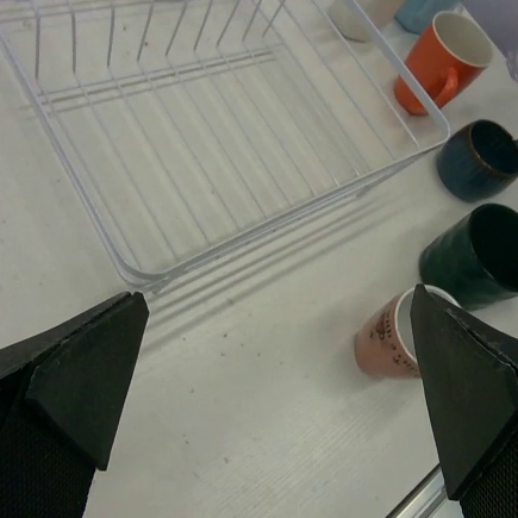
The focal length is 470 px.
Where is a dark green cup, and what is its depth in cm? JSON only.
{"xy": [459, 261], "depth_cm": 41.8}
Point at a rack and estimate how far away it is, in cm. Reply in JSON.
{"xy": [210, 112], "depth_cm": 46.9}
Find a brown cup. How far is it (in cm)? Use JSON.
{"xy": [384, 345], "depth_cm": 35.4}
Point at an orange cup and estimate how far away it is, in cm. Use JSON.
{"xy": [461, 47], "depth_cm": 54.2}
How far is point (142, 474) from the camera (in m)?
0.318
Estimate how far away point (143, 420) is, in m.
0.333
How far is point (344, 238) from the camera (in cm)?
46.4
